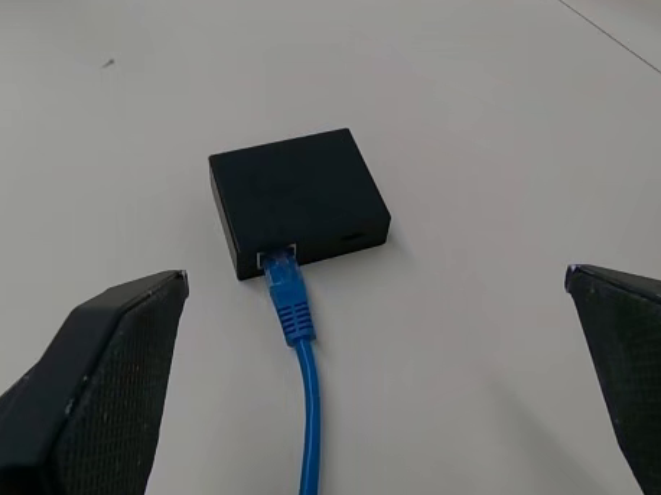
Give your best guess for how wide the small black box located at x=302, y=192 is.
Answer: 5.1 cm
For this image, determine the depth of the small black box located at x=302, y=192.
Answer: 18.5 cm
